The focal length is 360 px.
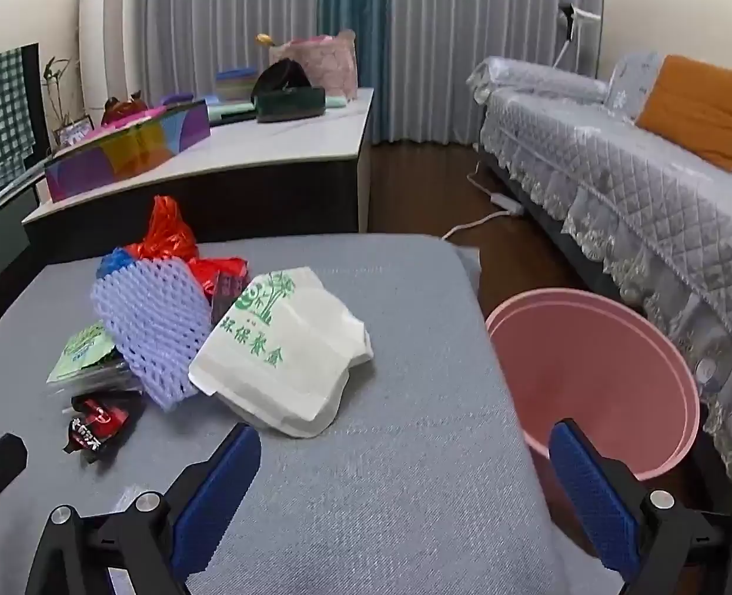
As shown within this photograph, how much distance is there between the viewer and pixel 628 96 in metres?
1.179

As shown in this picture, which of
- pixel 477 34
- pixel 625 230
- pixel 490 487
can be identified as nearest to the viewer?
pixel 490 487

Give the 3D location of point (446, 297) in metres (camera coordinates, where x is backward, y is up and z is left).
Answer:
(-0.324, 0.000, -0.073)

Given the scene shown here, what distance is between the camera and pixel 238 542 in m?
0.159

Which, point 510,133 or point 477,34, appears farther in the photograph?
point 477,34

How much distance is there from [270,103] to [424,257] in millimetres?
480

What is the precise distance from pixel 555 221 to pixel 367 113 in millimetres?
604

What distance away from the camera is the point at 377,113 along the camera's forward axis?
1.980m

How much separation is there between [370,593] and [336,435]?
0.103 meters

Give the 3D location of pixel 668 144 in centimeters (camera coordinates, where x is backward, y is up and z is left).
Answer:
(-77.2, 52.4, -93.8)

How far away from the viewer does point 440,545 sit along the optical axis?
0.155 meters

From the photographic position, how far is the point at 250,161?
1.252 feet

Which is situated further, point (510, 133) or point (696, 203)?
point (510, 133)

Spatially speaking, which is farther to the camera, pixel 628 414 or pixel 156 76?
pixel 156 76

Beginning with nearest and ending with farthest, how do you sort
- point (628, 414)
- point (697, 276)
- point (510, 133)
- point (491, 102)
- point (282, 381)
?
point (282, 381)
point (628, 414)
point (697, 276)
point (510, 133)
point (491, 102)

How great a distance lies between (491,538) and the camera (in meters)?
0.153

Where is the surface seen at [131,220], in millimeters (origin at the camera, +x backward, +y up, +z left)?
(-412, 111, 322)

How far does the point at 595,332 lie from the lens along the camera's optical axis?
383mm

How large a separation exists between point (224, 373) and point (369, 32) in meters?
2.134

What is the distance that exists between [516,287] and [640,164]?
1.473ft

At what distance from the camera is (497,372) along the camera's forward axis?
24.6 cm

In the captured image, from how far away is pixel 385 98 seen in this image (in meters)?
1.927

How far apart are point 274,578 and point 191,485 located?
123 mm
